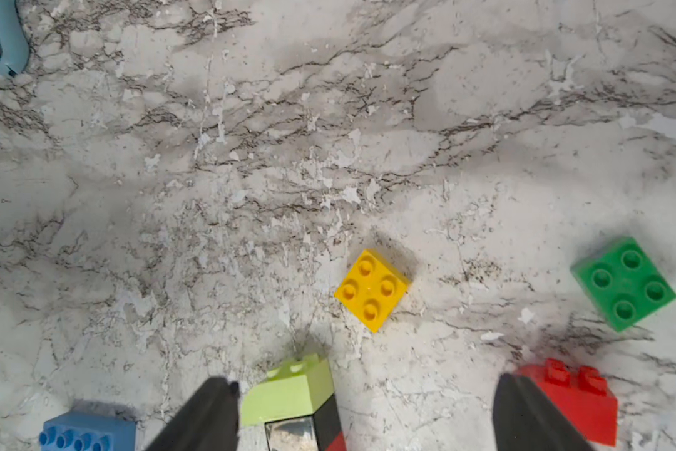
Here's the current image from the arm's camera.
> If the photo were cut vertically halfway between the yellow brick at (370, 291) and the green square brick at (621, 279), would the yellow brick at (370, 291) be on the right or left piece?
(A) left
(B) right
(A)
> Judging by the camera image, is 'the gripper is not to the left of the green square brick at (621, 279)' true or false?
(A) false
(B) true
(A)
